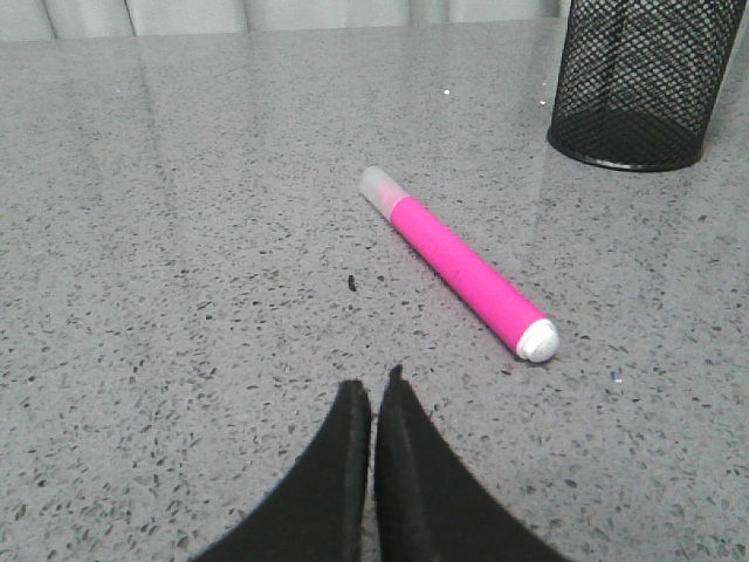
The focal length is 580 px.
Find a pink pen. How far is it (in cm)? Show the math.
Position in the image: (459, 261)
Endpoints: (443, 279), (472, 249)
Size in pixels = √((472 - 443)² + (279 - 249)²) = 42 px
Actual size ≈ 1.6 cm
Depth = focal length × actual size / size in pixels = 580 × 1.6 / 42 = 22.1 cm
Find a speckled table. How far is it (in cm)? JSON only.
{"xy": [177, 234], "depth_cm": 25.8}
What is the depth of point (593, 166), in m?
0.30
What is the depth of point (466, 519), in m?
0.07
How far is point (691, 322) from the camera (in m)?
0.20
